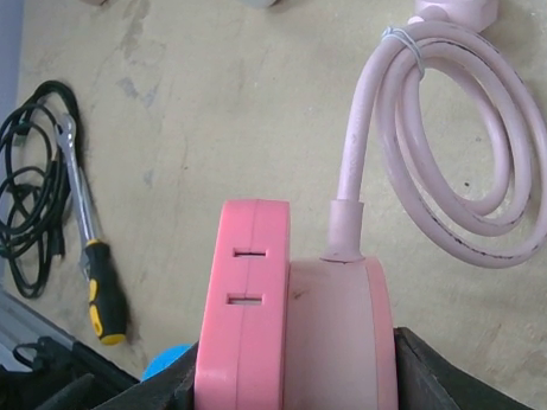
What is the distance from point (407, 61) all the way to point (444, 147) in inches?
3.72

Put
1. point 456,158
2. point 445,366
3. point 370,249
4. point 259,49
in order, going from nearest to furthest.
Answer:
point 445,366
point 456,158
point 370,249
point 259,49

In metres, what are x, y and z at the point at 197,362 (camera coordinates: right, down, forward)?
(-0.014, 0.030, 0.098)

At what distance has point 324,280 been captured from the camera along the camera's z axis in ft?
0.419

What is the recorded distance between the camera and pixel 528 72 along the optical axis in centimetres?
23.2

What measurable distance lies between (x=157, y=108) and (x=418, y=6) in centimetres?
27.1

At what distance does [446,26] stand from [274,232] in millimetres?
128

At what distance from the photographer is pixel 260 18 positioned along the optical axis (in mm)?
368

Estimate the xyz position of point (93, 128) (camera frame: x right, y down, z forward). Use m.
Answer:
(-0.180, -0.076, 0.541)

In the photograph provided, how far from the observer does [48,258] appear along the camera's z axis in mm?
595

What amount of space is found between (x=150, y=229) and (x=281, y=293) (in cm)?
36.2

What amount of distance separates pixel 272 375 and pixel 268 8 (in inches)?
12.32

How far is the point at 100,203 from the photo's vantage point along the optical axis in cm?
52.4

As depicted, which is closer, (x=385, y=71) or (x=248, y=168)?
(x=385, y=71)

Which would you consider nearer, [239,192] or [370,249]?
[370,249]

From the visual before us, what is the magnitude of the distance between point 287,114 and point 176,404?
27.5 centimetres

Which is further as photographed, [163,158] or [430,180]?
[163,158]

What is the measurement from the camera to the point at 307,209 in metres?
0.325

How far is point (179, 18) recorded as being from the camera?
0.439 m

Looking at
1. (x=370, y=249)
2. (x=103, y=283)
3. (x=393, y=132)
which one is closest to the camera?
(x=393, y=132)

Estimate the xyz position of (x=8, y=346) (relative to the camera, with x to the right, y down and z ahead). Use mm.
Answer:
(-339, 183, 679)

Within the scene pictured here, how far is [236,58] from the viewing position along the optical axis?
38.4 centimetres

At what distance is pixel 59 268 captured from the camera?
58.6cm
